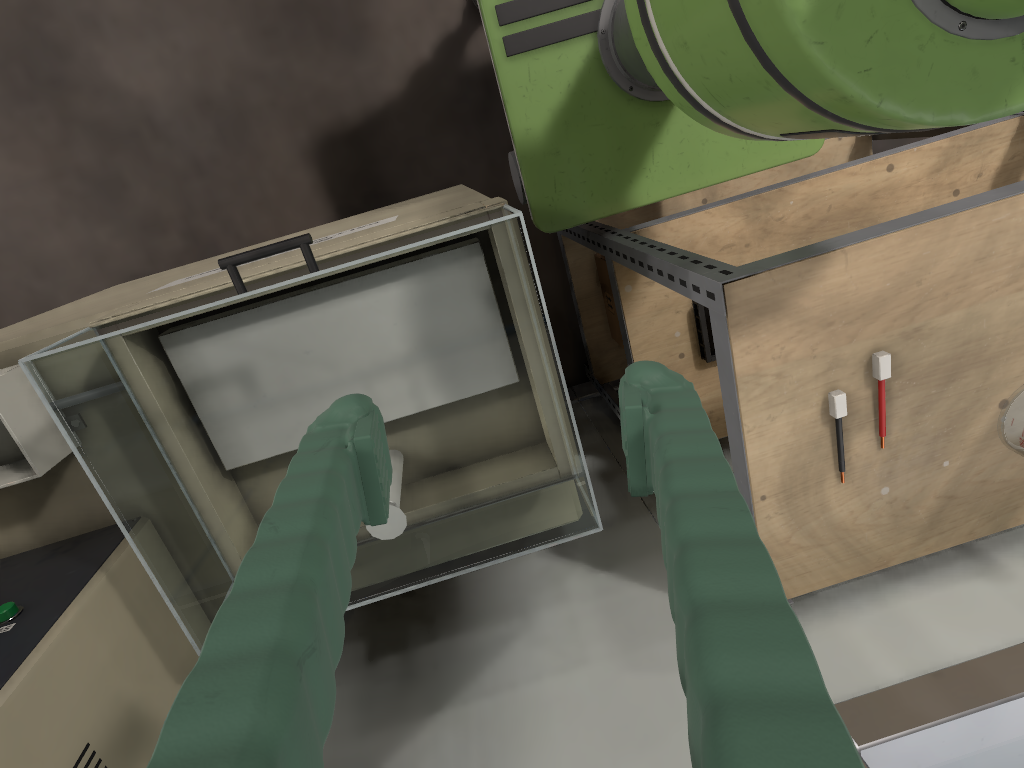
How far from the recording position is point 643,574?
947mm

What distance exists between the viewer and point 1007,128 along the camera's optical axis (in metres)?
1.05

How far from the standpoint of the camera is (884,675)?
2.277 feet

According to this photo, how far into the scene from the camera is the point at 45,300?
55.91 inches

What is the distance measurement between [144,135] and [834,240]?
4.623 ft

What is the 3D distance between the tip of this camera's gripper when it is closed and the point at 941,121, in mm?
410

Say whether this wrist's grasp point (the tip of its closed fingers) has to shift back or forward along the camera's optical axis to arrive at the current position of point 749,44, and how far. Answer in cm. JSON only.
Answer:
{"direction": "forward", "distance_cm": 20.3}

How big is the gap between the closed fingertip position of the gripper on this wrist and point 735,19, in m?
0.38

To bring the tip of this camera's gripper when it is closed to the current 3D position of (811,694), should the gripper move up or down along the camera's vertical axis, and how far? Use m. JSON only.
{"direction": "down", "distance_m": 0.023}

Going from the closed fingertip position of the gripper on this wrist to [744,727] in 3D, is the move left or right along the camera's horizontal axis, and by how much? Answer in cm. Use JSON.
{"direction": "right", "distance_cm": 3.2}

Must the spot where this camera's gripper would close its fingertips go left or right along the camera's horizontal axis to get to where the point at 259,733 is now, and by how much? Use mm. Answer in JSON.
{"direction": "left", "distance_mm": 32}

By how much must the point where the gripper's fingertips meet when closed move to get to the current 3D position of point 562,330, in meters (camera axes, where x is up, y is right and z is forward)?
(0.162, 0.139, 1.382)

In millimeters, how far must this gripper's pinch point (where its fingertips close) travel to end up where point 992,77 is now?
443

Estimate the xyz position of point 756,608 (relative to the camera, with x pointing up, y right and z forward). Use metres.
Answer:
(-0.036, 0.039, 0.096)

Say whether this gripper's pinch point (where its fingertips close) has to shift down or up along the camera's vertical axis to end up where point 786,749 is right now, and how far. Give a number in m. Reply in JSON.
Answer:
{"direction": "down", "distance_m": 0.025}

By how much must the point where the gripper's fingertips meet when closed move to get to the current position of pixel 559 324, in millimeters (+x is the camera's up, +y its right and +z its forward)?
(178, 131, 1376)

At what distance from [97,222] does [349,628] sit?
1.10 m

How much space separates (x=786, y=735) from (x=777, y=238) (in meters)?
1.12

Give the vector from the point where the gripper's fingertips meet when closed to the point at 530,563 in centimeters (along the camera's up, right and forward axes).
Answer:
(-29.5, 3.6, 81.2)

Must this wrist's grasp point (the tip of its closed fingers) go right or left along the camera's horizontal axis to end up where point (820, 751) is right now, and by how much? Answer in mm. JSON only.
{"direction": "right", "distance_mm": 39}
